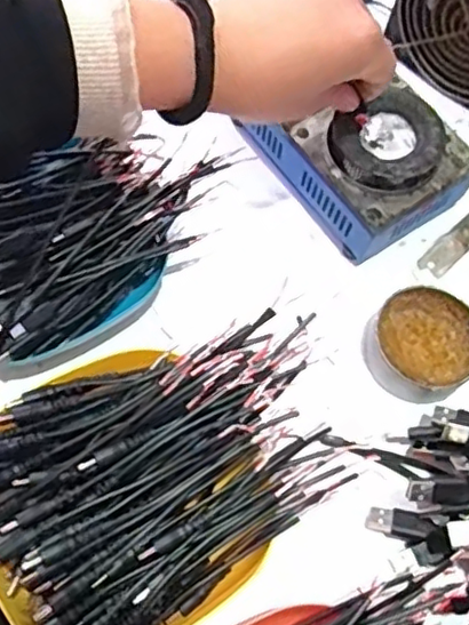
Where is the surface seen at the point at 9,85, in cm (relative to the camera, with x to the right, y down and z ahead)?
(-8.8, -8.9, 27.4)

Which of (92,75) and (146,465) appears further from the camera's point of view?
(146,465)

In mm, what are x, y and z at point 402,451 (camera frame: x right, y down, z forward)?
(94, 79, 399)

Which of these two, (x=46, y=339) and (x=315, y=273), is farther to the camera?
(x=315, y=273)

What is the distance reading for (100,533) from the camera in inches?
12.80

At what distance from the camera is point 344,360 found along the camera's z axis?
42.4 centimetres

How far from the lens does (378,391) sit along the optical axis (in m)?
0.419

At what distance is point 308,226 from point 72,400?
19.1 centimetres

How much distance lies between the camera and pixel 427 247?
1.505 ft

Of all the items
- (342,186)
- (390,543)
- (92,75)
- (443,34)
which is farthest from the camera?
(443,34)

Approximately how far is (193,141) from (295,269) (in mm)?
103

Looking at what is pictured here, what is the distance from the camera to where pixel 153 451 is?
0.338 meters

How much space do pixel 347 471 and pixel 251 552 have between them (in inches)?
2.48

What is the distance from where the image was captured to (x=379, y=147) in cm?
42.3

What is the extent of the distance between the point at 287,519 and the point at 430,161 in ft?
0.716

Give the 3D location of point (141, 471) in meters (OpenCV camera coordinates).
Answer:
(-0.044, 0.075, 0.336)

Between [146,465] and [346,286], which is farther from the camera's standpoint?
[346,286]

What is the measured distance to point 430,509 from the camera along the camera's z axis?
0.370 m

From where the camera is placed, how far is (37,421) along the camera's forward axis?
13.56 inches

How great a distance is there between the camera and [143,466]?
337mm

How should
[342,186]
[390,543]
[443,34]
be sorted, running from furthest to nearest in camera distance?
[443,34], [342,186], [390,543]

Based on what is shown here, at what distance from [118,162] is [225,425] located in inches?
6.78

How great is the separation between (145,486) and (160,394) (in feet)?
0.143
